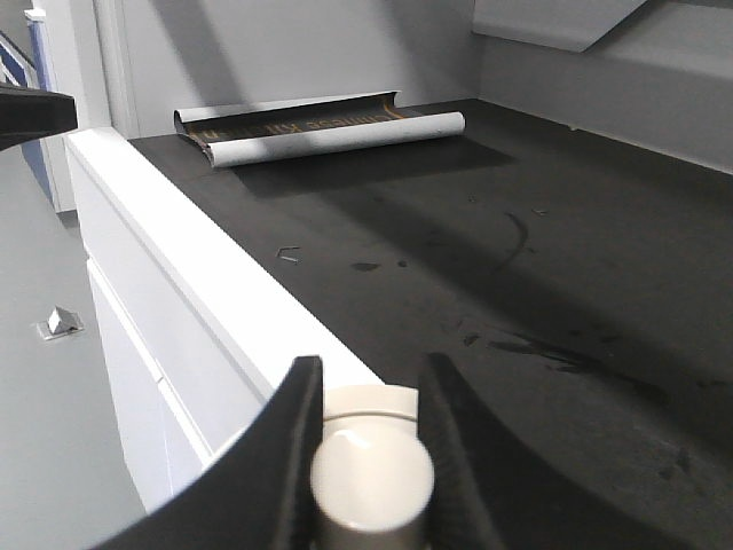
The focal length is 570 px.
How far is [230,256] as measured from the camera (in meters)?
0.507

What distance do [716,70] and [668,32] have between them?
0.317 ft

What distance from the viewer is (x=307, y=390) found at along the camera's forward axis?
0.343ft

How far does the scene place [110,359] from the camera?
3.345 ft

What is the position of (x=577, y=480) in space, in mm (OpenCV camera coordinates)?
(125, 132, 333)

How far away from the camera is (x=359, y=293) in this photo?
49.9 centimetres

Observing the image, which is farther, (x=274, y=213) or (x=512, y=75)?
(x=512, y=75)

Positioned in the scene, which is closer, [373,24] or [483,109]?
[373,24]

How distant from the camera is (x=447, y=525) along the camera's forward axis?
81mm

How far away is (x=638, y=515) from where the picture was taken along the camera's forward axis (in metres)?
0.315

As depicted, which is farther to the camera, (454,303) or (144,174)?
(144,174)

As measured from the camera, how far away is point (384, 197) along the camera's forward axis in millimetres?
703

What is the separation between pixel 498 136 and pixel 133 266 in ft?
2.063

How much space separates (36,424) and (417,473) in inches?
65.93

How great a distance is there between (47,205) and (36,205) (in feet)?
0.169

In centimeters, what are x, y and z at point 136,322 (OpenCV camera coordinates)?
(-30.3, 9.0, 76.1)

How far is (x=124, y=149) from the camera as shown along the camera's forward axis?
0.741 meters

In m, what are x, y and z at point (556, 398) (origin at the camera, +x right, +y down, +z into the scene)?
(0.133, 0.099, 0.394)

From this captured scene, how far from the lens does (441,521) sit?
85 mm

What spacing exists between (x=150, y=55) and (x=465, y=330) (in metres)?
0.640

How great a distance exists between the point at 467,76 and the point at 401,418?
118.7 cm

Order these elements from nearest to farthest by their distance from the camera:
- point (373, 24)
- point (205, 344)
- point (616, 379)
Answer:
1. point (616, 379)
2. point (205, 344)
3. point (373, 24)

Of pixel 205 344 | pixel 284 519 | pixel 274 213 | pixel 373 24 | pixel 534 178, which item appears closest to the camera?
pixel 284 519
